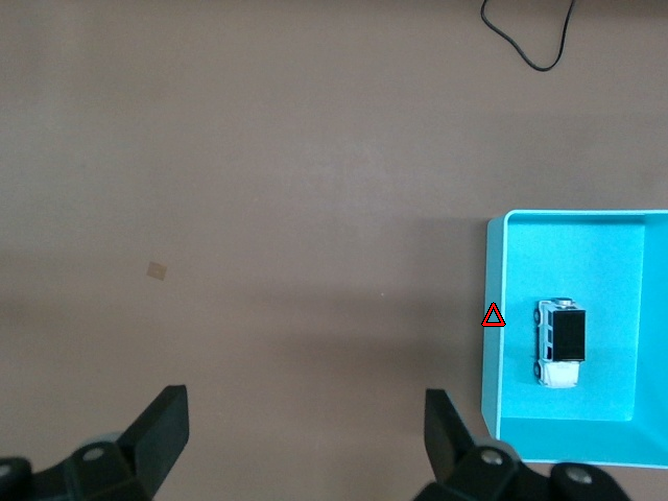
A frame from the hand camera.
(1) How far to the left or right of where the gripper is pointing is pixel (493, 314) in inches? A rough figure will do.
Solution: right by 9 in
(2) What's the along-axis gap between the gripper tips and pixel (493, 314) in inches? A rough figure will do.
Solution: 15 in
